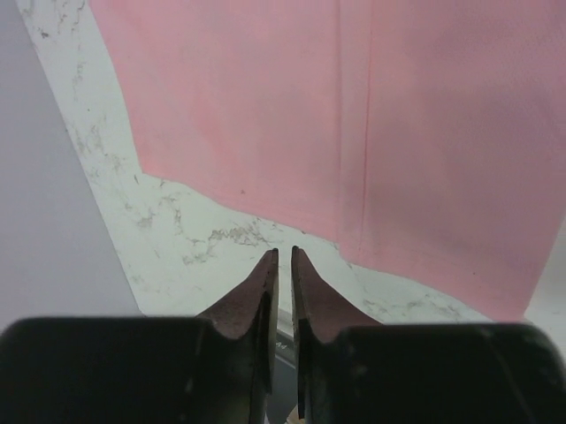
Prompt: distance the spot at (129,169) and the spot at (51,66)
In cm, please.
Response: 17.4 centimeters.

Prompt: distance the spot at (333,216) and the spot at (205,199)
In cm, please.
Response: 14.6 centimeters.

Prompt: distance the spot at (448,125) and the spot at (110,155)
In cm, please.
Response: 40.2 centimeters.

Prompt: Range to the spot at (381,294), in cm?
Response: 23.0 centimeters.

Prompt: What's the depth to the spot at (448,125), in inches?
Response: 6.2 inches.

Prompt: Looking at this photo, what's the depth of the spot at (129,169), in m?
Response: 0.409 meters.

